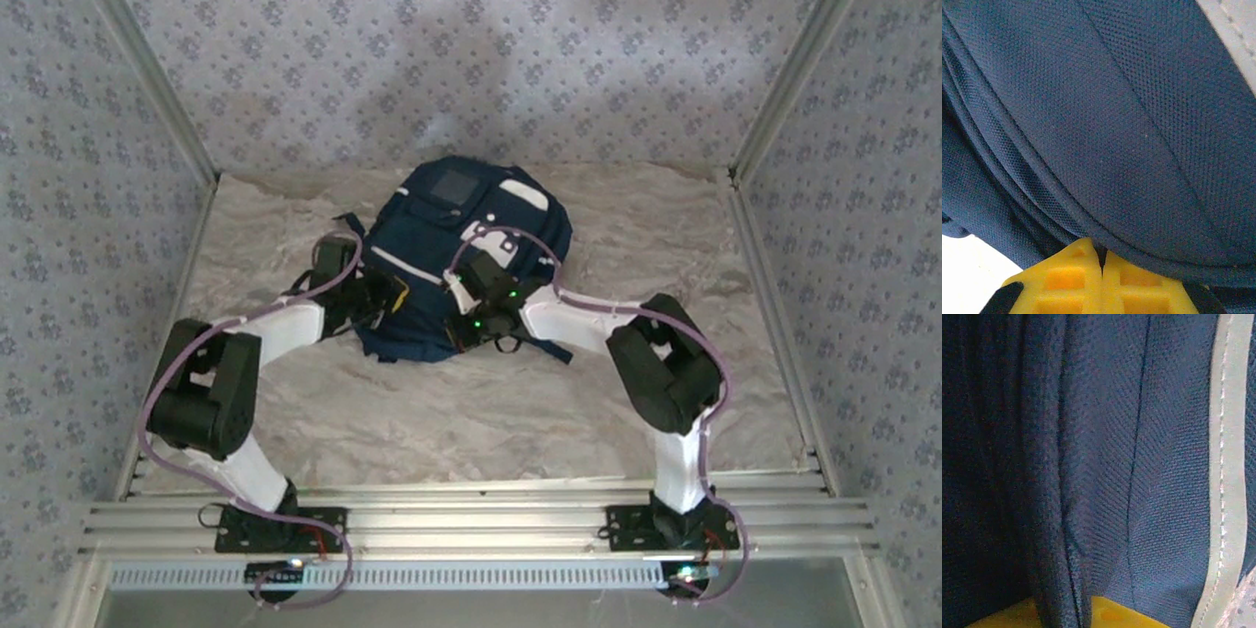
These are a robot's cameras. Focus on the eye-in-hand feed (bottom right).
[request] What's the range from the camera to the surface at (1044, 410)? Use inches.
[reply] 2.5 inches.
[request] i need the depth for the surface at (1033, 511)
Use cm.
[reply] 6.8 centimeters.
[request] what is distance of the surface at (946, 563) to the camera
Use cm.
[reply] 7.8 centimeters.
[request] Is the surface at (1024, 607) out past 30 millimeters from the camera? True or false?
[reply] True.
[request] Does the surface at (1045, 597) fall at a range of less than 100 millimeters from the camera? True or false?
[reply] True.
